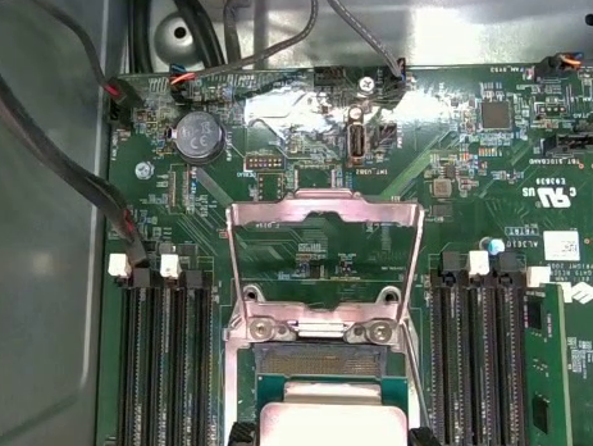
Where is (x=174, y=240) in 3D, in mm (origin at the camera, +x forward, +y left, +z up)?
(211, 51, -7)

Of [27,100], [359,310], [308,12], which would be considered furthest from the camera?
[308,12]

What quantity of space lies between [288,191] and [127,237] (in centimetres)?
6.8

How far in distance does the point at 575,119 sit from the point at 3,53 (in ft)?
0.688

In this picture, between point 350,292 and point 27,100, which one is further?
point 350,292

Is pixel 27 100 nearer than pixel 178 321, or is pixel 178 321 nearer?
pixel 27 100

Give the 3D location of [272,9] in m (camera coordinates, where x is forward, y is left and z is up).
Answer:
(0.233, 0.011, 0.100)

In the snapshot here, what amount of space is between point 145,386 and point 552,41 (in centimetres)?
22.7

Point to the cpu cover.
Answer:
(323, 210)

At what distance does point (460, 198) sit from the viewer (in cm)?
20.9

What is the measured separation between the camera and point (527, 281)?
0.191m

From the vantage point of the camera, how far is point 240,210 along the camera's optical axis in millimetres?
158

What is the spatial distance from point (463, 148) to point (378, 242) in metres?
0.052

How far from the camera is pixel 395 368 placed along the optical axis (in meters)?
0.203

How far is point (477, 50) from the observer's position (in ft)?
0.750

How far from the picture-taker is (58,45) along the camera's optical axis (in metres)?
0.171

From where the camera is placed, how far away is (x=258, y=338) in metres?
0.201

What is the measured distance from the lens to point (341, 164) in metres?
0.211
